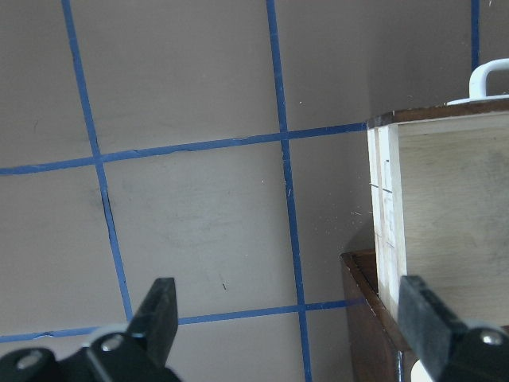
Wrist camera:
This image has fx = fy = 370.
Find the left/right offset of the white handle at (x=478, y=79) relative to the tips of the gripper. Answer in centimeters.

17.0 cm to the right, roughly.

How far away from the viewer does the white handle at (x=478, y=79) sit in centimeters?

It's about 31.5 cm away.

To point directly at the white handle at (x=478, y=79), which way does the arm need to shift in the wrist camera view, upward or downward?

Head up to aim at the white handle at (x=478, y=79).

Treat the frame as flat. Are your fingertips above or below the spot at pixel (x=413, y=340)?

The fingertips appear above the spot at pixel (x=413, y=340) in the frame.

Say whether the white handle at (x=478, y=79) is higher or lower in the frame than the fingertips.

The white handle at (x=478, y=79) is higher in the frame.

